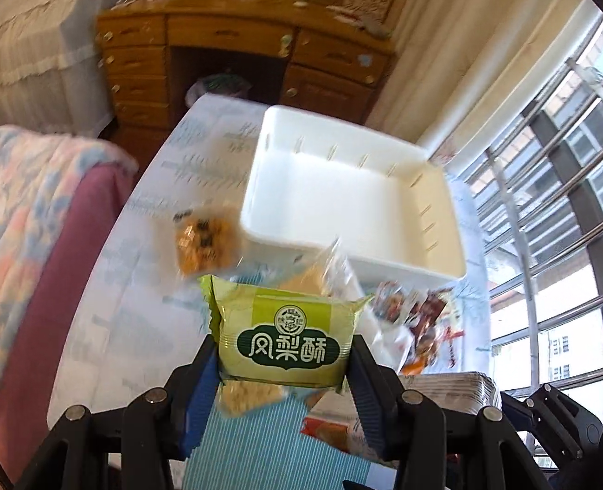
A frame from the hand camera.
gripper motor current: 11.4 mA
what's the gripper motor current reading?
11.4 mA
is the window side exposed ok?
No, the area outside the window is very bright and partly washed out.
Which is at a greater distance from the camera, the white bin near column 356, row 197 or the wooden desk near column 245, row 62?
the wooden desk
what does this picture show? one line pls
A robot gripper holding a green wrapped snack above a table with a white bin and other packaged snacks in a bedroom.
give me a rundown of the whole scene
A two-fingered black gripper holds a green snack packet over a table with a pale patterned cover. An empty white bin and several wrapped snacks are on the table. Around it are a bed on the left, a wooden desk at the back, and a barred window with a curtain on the right.
